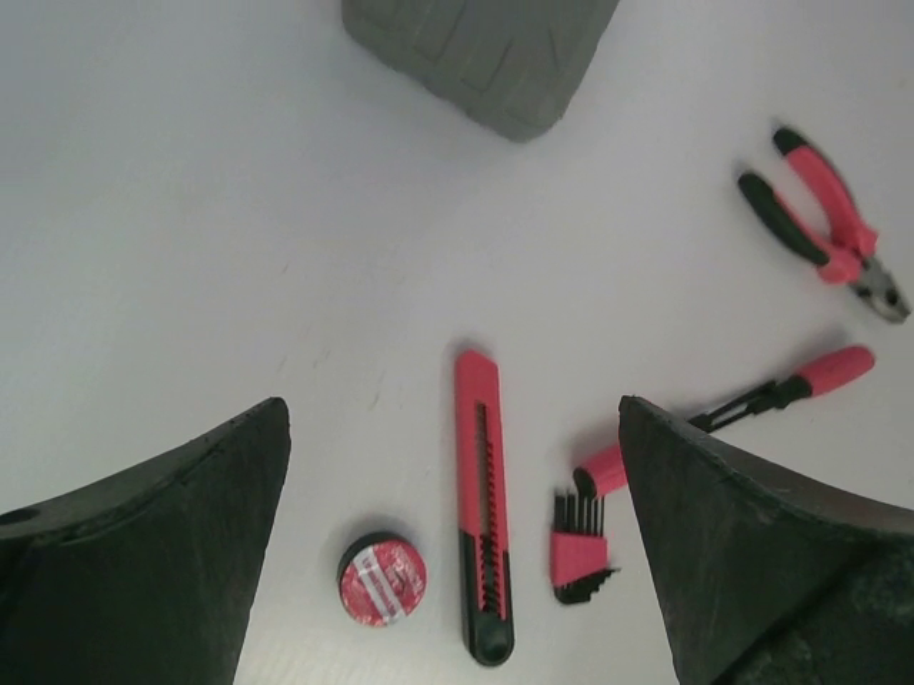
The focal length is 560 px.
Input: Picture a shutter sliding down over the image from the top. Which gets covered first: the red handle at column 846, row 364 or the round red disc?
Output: the red handle
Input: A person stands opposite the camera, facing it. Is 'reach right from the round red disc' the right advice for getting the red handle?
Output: no
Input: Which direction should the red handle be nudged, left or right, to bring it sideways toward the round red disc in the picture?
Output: left
